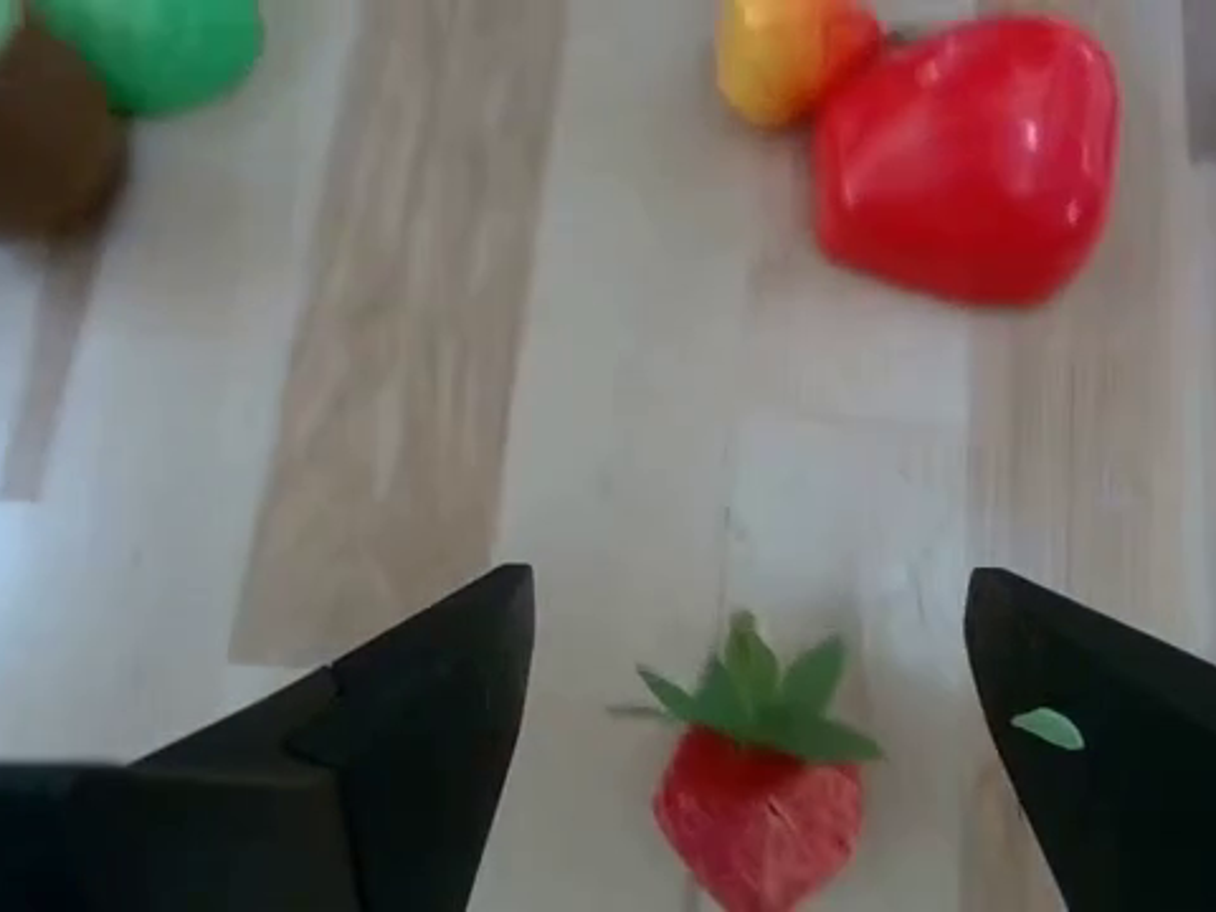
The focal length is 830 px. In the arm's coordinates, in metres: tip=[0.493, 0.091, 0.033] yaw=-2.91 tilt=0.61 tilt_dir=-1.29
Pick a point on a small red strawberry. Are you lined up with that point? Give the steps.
Small red strawberry: pixel (751, 786)
Going straight down, the gripper lands at: (743, 619)
Gap right in the image ≈ 0.000 m
Gap up in the image ≈ -0.026 m
Image right, in the arm's axes = (cos(yaw), sin(yaw)) = (cos(-2.91), sin(-2.91)) = (-0.973, -0.230)
Image up, in the arm's axes = (-sin(yaw), cos(yaw)) = (0.230, -0.973)
Move = gap right × image right + gap up × image up = 0.000 × (-0.973, -0.230) + (-0.026) × (0.230, -0.973) = (-0.006, 0.025) m
Target = tip + move = (0.493, 0.091) + (-0.006, 0.025) = (0.487, 0.116) m
Distance to move = √((-0.006)² + 0.025²) = 0.026 m
Lined up (within 0.02 m)? 0.026 ≥ 0.02, so no
